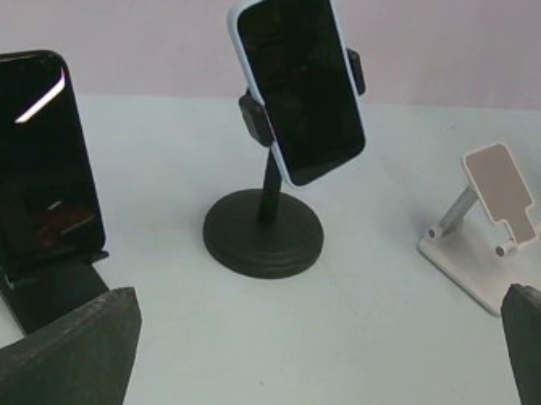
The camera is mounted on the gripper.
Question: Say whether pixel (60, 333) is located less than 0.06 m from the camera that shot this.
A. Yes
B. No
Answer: B

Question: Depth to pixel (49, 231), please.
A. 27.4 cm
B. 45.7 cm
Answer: B

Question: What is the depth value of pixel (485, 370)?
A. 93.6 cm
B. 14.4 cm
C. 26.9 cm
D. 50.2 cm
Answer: D

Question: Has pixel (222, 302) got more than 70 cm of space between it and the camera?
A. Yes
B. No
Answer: B

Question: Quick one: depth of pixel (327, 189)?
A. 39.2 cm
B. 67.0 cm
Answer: B

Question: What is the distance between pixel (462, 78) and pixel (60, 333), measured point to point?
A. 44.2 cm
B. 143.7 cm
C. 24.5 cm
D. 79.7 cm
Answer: D

